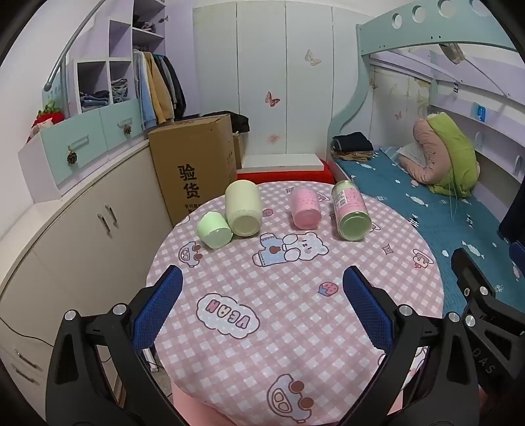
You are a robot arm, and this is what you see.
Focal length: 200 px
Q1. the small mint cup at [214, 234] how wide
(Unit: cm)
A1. Roughly 5.7 centimeters

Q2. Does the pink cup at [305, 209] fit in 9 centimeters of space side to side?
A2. Yes

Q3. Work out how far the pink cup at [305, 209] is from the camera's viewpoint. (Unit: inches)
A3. Roughly 14.8 inches

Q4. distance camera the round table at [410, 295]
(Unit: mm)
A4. Roughly 243 millimeters

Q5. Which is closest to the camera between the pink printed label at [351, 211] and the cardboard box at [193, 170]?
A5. The pink printed label

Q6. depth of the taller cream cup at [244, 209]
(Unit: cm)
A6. Roughly 36.3 centimeters

